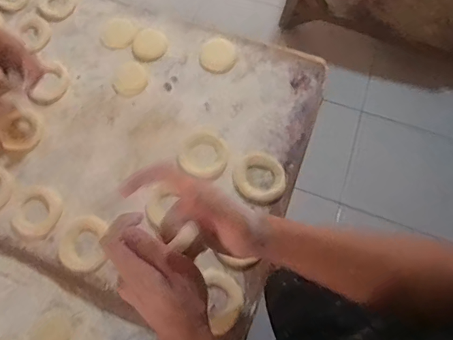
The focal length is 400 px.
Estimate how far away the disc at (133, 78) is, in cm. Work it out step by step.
Edge pixels: (114, 79), (149, 79)
True size: about 5.4 cm
Size in the image = 149 - 114 = 35 px
Distance from the camera = focal length * true size / size in the image = 400 * 5.4 / 35 = 61.7 cm
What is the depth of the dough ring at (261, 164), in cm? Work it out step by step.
Edge pixels: (232, 179), (286, 179)
True size: about 7.3 cm
Size in the image = 286 - 232 = 54 px
Distance from the camera = focal length * true size / size in the image = 400 * 7.3 / 54 = 54.1 cm
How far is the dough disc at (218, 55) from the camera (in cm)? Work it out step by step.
Edge pixels: (199, 55), (238, 55)
True size: about 6.1 cm
Size in the image = 238 - 199 = 39 px
Distance from the camera = focal length * true size / size in the image = 400 * 6.1 / 39 = 62.6 cm
